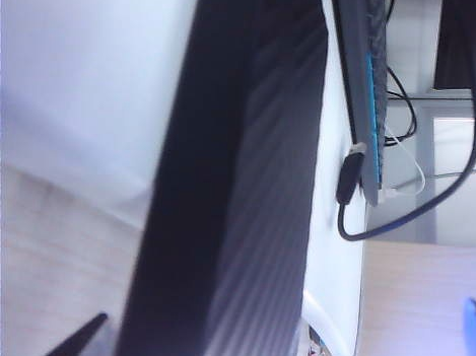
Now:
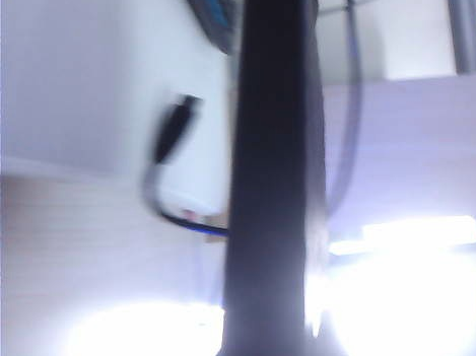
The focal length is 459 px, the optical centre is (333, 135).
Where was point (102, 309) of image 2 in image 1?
out of view
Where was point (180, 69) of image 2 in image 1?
[348, 217]
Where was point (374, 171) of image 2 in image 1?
out of view
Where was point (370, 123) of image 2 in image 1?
out of view
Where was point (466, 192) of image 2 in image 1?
out of view
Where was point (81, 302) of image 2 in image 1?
out of view
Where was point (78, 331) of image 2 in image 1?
out of view
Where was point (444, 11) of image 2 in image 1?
out of view
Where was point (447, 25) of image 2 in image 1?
out of view
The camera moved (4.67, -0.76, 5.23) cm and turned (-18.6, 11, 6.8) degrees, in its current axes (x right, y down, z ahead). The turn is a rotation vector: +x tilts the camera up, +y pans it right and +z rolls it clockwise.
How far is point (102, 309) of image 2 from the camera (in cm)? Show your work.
In image 1: out of view, so can't triangulate
Estimated depth: about 30.8 cm
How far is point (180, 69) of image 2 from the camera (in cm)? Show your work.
In image 1: (348, 217)
Lens distortion: small
With the camera's turn undone = (348, 217) rotated by (18.6, -11, -6.8) degrees = (260, 70)
Disparity in x = 260 - 180 = 80 px
Pixels from centre = 260 - 333 = -73 px
Depth = (focal length * move right - pixels from centre * move ahead) / disparity = (459 * 4.67 - (-73) * 5.23) / 80 = (2143.53 - (-381.79)) / 80 = 2525.32 / 80 = 31.6 cm
